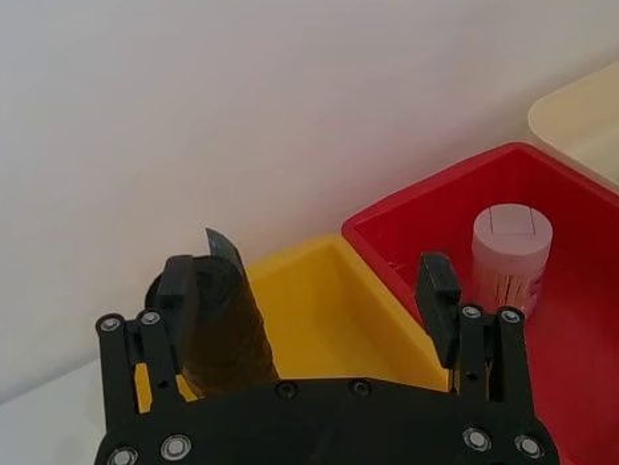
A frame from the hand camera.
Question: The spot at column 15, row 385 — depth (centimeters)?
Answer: about 41.1 cm

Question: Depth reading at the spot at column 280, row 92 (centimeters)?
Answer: about 38.2 cm

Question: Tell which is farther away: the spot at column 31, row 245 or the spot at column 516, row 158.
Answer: the spot at column 516, row 158

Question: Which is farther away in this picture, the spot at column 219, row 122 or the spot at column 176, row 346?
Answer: the spot at column 219, row 122

